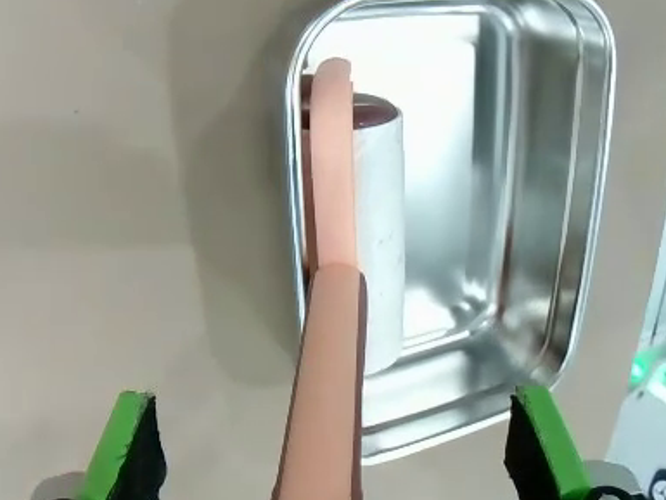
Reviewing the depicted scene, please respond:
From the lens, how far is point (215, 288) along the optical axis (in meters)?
0.256

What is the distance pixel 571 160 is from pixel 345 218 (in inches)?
4.32

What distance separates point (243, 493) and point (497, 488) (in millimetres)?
183

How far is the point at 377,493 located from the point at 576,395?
144 millimetres

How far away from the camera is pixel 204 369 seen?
27.1 cm

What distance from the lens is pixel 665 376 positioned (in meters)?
0.635

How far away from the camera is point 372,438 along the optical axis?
0.842ft

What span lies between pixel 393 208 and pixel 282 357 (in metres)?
0.100

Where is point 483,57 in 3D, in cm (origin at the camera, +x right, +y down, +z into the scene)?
(6.4, -8.1, 25.4)

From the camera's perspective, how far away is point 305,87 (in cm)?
18.8

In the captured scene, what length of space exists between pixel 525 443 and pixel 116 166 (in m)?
0.170

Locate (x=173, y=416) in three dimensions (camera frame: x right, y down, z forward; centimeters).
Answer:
(-7.3, 7.7, 27.6)

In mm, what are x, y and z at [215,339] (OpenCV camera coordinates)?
(-51, 39, 267)

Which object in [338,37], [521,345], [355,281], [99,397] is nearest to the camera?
[355,281]

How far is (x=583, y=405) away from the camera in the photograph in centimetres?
39.0

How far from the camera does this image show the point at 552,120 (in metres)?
0.246

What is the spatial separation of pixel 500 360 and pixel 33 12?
0.824 feet

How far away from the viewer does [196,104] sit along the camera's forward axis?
222 mm

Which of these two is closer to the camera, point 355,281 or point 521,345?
point 355,281

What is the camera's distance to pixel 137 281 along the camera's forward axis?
0.242 metres

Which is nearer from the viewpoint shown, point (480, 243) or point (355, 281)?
point (355, 281)

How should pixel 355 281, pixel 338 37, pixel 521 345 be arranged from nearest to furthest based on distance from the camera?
1. pixel 355 281
2. pixel 338 37
3. pixel 521 345

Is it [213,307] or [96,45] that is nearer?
[96,45]
